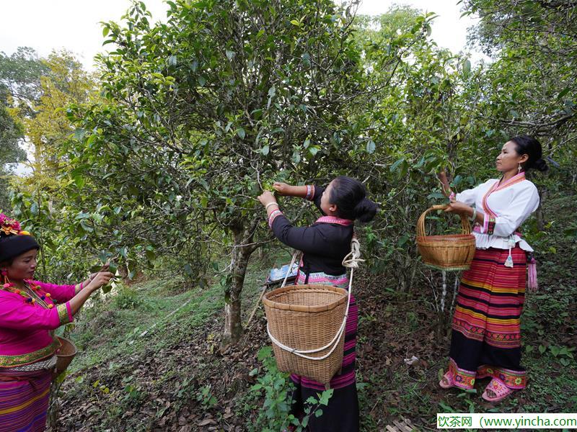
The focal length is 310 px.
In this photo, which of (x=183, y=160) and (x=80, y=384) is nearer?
(x=183, y=160)

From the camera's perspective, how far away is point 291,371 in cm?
181

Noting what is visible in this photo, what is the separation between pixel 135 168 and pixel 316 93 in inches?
67.4

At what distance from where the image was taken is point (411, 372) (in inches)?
116

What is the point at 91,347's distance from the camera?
5.86 m

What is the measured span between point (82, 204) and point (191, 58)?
162 centimetres

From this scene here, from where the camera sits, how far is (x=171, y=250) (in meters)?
2.62

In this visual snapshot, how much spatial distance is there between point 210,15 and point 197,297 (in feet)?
19.6

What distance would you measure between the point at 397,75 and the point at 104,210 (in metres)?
3.25

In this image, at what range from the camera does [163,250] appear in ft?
8.34

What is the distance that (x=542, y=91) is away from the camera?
4.37 meters

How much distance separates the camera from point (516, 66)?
5.60 m

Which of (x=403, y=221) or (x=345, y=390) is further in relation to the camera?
(x=403, y=221)

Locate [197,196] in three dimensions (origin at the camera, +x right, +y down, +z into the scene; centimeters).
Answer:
(-71, -15, 240)

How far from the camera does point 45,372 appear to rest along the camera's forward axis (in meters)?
2.23

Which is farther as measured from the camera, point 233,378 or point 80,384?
point 80,384

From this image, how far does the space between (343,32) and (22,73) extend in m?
27.5

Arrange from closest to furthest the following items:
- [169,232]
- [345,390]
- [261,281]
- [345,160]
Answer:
[345,390], [169,232], [345,160], [261,281]

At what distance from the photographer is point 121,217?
2340 millimetres

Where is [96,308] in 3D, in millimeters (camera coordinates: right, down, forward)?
(-4633, 2231, 7391)

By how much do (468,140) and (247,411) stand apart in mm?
3269

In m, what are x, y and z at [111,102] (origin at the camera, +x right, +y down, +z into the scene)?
(-1.64, -1.05, 2.84)

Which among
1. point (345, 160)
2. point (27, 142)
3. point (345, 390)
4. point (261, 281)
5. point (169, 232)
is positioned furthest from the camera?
point (27, 142)
